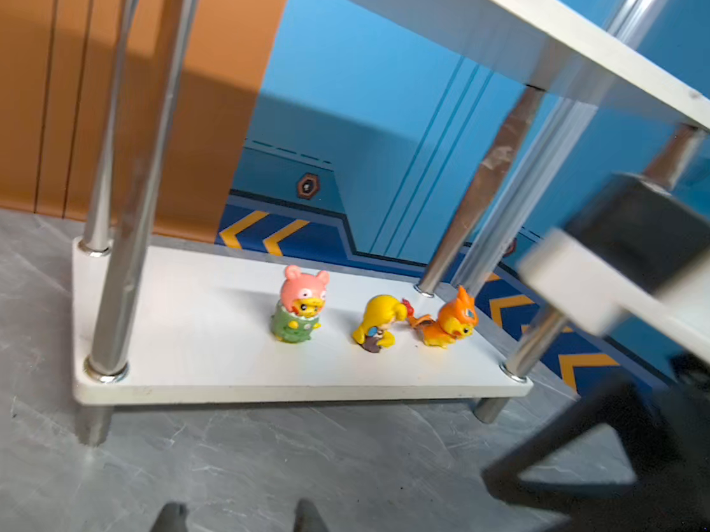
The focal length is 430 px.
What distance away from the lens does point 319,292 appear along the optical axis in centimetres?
37.7

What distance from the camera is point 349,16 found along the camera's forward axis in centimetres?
63.8

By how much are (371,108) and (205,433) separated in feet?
1.83

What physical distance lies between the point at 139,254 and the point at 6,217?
1.252ft

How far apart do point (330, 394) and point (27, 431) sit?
0.789 ft

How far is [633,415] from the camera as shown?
0.720 ft

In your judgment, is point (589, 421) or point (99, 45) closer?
point (589, 421)

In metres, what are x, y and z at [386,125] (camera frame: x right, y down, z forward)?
(0.043, -0.219, 0.760)

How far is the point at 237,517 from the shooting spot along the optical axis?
0.30 m

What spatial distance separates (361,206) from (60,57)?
1.729 feet

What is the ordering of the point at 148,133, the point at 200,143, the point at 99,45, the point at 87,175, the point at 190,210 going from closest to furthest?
the point at 148,133 → the point at 99,45 → the point at 87,175 → the point at 200,143 → the point at 190,210

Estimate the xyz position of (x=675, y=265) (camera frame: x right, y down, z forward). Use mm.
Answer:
(94, 0, 164)

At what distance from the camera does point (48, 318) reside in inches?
13.90

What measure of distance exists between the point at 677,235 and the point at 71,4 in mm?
578

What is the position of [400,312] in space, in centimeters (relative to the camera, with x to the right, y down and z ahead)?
(3.8, 4.1, 43.3)

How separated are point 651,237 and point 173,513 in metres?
0.16

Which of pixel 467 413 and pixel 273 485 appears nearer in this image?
pixel 273 485

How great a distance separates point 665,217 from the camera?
16.3cm

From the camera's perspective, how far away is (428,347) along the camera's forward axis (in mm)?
518

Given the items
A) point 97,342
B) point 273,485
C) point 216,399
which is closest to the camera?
point 97,342

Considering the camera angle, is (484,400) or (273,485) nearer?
(273,485)

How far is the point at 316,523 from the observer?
3.38 inches

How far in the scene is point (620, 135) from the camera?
88.8cm
